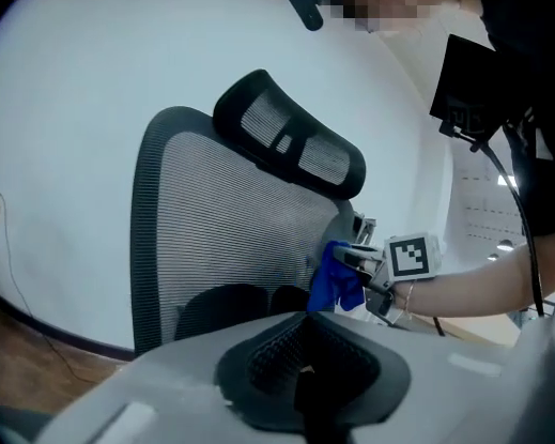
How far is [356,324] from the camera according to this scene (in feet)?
0.250

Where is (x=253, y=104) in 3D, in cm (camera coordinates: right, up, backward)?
(-4.4, 20.0, -24.3)

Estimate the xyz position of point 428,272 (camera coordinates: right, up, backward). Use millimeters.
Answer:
(216, -73, -169)

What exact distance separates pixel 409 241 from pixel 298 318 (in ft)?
0.704

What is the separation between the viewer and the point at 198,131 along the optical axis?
0.753 ft

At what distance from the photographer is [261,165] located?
0.299 metres

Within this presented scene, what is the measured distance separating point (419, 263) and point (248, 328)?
0.811 feet

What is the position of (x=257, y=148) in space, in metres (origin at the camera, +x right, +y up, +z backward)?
(-0.038, 0.132, -0.278)

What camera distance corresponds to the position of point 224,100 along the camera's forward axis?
8.38 inches

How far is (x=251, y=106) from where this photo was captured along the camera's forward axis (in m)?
0.243

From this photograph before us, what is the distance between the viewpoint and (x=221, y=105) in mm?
216

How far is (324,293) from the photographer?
311 mm

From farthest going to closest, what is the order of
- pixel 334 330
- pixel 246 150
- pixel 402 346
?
pixel 246 150
pixel 334 330
pixel 402 346

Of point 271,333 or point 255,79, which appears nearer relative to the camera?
point 271,333

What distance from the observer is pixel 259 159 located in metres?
0.295

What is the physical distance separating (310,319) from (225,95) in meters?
0.300

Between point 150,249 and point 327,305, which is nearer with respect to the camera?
point 150,249

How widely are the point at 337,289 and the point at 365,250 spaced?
0.100 metres

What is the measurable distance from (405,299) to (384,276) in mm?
54

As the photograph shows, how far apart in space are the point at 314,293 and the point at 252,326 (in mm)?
268

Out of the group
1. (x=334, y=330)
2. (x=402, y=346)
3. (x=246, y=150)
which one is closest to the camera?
(x=402, y=346)

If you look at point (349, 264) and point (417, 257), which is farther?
point (349, 264)

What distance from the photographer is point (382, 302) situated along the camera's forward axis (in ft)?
0.770
